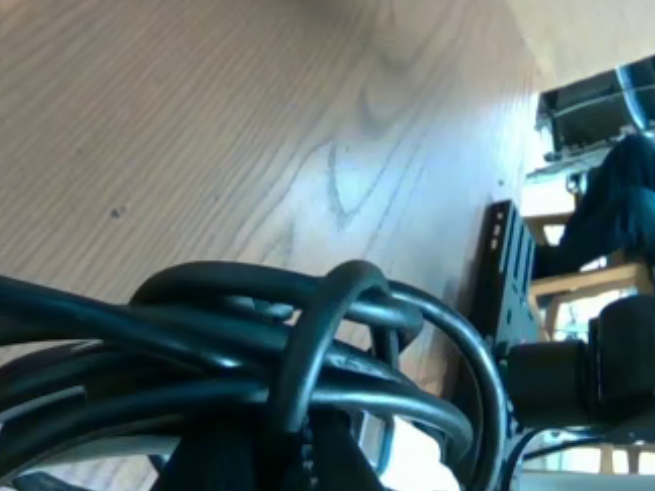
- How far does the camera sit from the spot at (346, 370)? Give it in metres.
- 0.100 metres
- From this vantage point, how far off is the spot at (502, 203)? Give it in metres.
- 0.667 metres
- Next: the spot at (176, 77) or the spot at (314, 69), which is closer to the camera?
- The spot at (176, 77)
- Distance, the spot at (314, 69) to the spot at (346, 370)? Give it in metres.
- 0.373 metres
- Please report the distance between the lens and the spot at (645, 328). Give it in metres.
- 0.448 metres
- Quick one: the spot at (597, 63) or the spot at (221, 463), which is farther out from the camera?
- The spot at (597, 63)
